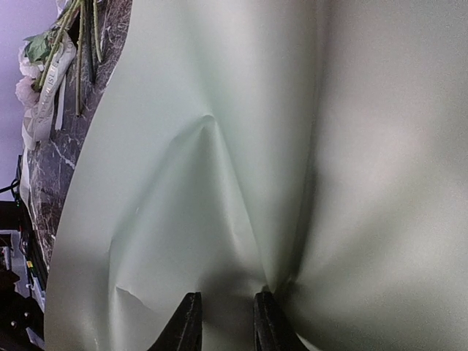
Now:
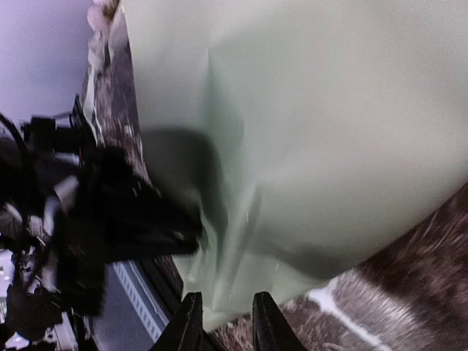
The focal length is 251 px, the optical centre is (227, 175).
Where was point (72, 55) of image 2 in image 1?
[12, 115]
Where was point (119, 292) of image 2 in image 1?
out of view
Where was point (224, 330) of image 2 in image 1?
out of view
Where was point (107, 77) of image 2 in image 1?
[38, 162]
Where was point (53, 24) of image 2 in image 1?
out of view
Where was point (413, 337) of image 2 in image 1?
out of view
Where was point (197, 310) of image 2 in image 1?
on the gripper
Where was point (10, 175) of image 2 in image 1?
out of view
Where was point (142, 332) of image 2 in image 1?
out of view
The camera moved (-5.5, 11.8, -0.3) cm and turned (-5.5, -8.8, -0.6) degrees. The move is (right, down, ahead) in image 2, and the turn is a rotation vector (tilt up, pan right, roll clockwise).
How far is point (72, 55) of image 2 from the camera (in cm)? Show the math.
Match in image 1: (12, 115)
Lens distortion: too large to triangulate
Depth by eye ~ 53.9 cm
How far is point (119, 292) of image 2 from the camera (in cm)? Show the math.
Match in image 1: out of view, so can't triangulate
Depth by eye ~ 34.8 cm
